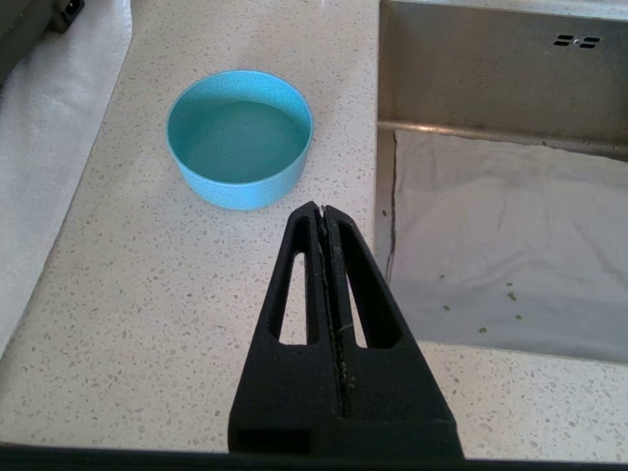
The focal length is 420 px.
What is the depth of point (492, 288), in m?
0.38
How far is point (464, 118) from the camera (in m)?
0.49
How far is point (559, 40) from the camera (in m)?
0.41
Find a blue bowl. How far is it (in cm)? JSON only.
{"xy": [240, 123], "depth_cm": 37.3}
